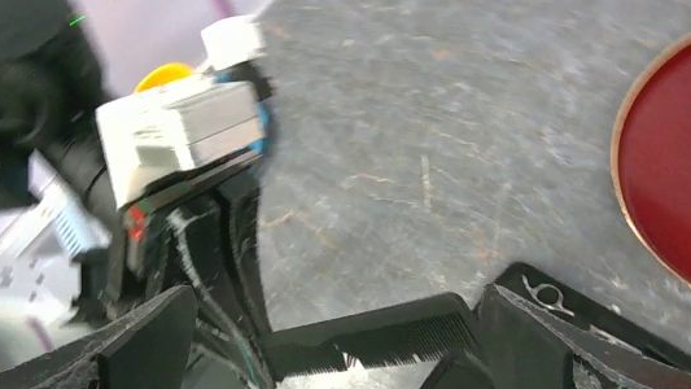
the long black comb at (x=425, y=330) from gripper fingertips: 6.6 cm
